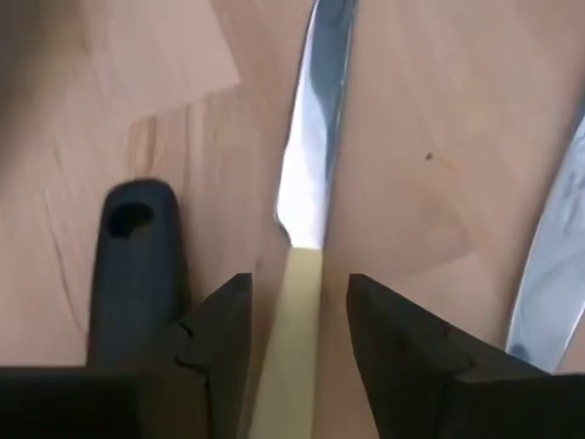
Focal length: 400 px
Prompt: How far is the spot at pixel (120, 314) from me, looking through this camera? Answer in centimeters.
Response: 10.1 cm

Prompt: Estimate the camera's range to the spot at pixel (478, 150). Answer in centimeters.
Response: 12.5 cm

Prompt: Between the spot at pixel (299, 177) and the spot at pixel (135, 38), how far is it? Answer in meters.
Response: 0.083 m

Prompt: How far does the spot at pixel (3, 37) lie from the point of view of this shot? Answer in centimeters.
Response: 14.7 cm

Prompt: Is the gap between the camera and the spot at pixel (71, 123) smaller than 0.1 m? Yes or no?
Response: No

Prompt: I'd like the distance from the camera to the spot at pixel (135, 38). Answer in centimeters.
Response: 14.3 cm

